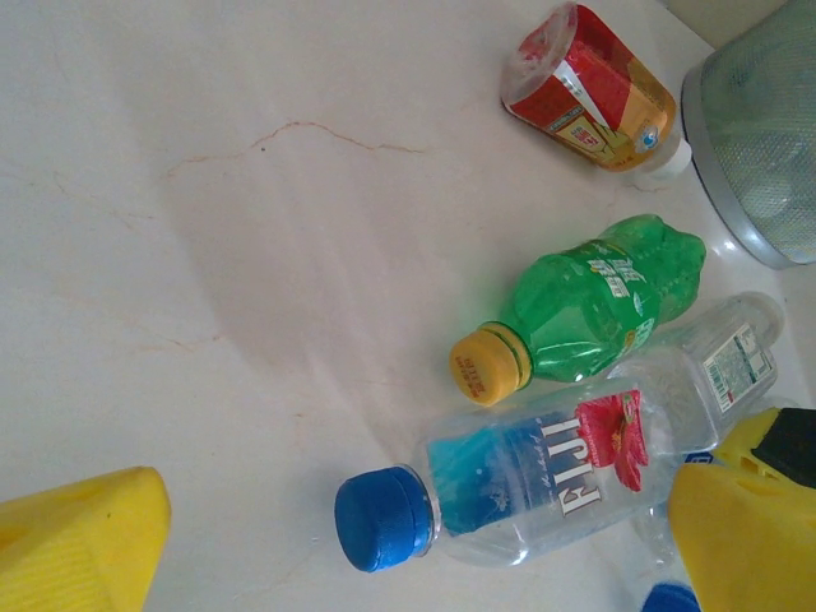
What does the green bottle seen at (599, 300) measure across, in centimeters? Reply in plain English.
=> Width-wise, the green bottle seen at (599, 300) comes in at 5.6 cm.
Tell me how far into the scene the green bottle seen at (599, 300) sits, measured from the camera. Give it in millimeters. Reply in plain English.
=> The green bottle seen at (599, 300) is at a depth of 217 mm.
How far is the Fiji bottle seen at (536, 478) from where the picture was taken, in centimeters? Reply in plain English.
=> The Fiji bottle seen at (536, 478) lies at roughly 17.5 cm from the camera.
